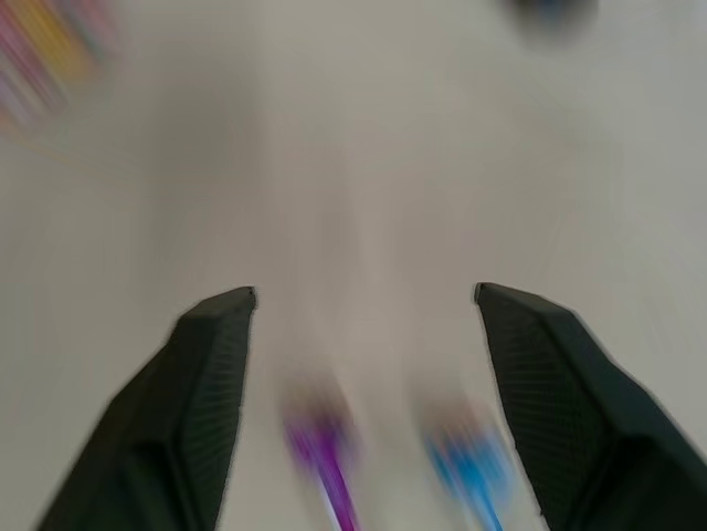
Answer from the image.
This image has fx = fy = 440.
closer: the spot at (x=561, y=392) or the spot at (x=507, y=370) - the spot at (x=561, y=392)
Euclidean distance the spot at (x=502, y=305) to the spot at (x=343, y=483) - 0.105m
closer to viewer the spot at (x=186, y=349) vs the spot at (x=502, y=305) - the spot at (x=186, y=349)
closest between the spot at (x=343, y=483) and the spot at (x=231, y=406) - the spot at (x=231, y=406)
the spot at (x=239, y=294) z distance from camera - 0.100m
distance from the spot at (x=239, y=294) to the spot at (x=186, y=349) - 0.031m
